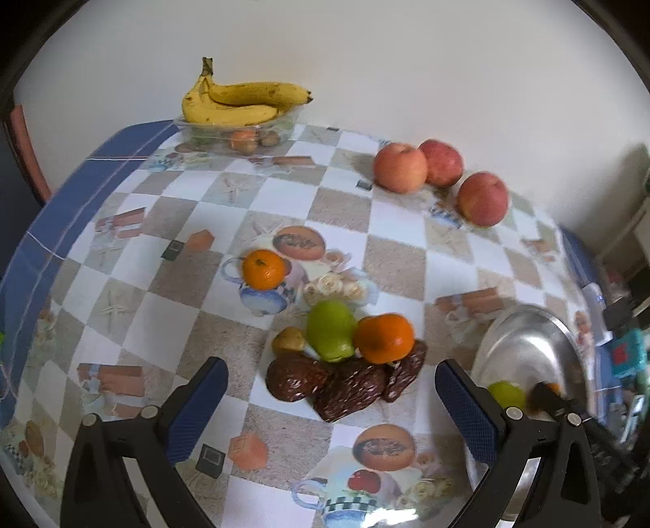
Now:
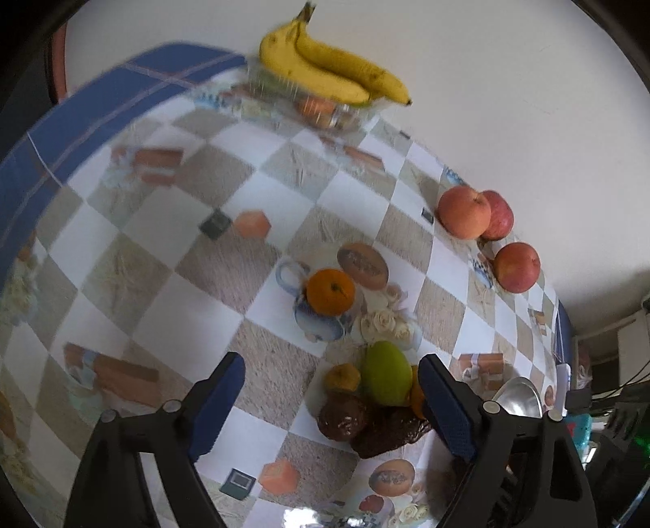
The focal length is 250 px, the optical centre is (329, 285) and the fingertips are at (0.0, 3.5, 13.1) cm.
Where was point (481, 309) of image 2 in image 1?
[449, 249]
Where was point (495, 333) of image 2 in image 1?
[476, 269]
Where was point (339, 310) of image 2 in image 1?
[272, 282]
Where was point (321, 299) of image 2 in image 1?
[251, 276]
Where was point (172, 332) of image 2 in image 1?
[149, 334]
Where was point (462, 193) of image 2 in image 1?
[388, 151]
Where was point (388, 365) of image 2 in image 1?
[328, 319]
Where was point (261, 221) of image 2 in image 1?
[206, 237]
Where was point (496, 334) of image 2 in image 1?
[479, 270]
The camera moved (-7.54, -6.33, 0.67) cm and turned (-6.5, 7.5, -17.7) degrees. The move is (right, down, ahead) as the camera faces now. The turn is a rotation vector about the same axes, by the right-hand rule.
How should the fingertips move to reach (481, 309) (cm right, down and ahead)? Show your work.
Match in image 1: (449, 249)
Lens distortion: too large to triangulate
Depth by eye ≈ 27.5 cm
Right of the camera ≈ 19.3 cm
Down from the camera ≈ 3.0 cm
Offset = (right, down, depth) - fingertips = (19.3, 3.0, 27.5) - (0.0, 3.5, 13.1) = (19.3, -0.5, 14.4) cm
Would closing now pinch that exact spot? no
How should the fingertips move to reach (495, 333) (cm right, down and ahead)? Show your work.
Match in image 1: (476, 269)
Lens distortion: too large to triangulate
Depth by eye ≈ 27.3 cm
Right of the camera ≈ 21.9 cm
Down from the camera ≈ 6.3 cm
Offset = (right, down, depth) - fingertips = (21.9, 6.3, 27.3) - (0.0, 3.5, 13.1) = (21.9, 2.8, 14.2) cm
Would closing now pinch that exact spot? no
